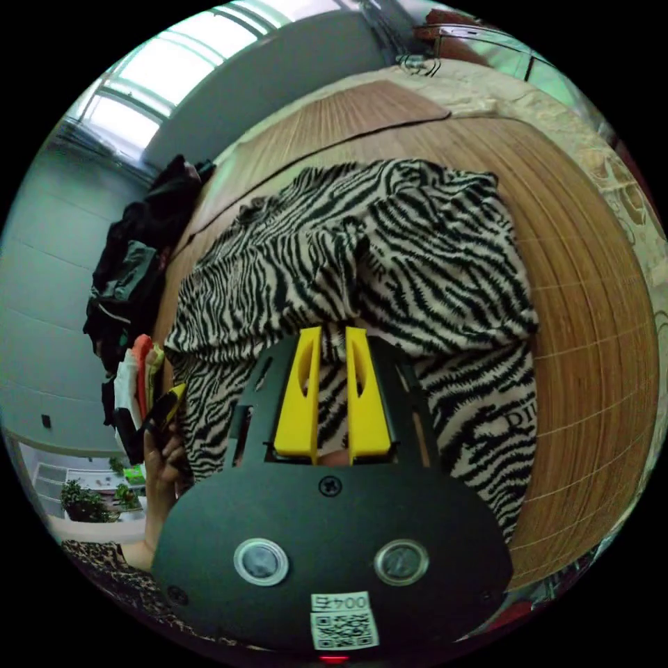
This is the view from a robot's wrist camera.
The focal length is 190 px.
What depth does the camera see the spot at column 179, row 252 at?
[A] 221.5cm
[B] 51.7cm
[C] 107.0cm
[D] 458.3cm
B
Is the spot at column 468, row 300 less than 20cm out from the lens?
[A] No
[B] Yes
B
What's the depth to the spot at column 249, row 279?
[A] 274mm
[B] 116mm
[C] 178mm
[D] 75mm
A
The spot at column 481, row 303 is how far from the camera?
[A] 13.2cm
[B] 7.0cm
A
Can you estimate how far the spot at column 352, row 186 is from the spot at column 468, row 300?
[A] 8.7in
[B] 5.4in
A
